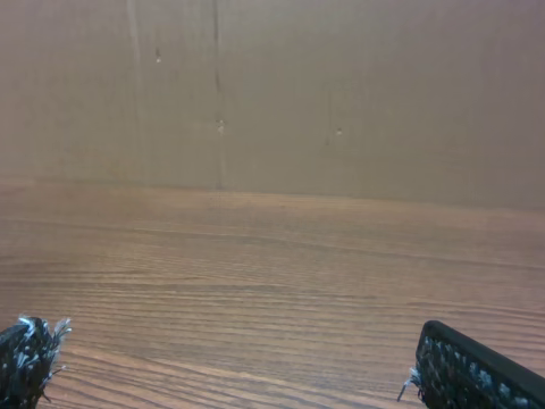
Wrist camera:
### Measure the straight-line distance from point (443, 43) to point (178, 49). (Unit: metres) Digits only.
0.383

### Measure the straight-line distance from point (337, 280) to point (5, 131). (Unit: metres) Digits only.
0.669

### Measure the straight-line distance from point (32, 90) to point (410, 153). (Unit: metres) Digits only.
0.654

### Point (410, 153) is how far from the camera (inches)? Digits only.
23.1

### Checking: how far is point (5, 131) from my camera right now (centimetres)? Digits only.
65.8

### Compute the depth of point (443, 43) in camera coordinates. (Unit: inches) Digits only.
20.6

